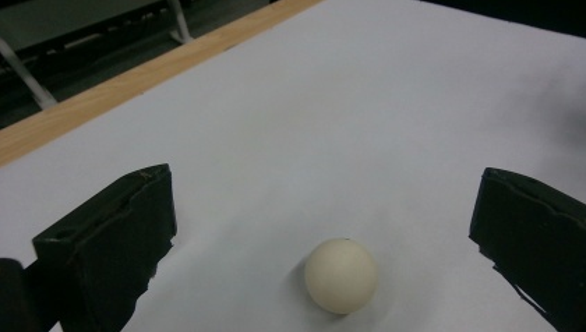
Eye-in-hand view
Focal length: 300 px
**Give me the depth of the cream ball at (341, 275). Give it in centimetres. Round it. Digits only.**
15

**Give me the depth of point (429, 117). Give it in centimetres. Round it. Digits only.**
28

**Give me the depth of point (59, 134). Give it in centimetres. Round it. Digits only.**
32

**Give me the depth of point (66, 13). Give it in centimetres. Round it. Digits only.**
128

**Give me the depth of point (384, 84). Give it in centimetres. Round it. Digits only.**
32

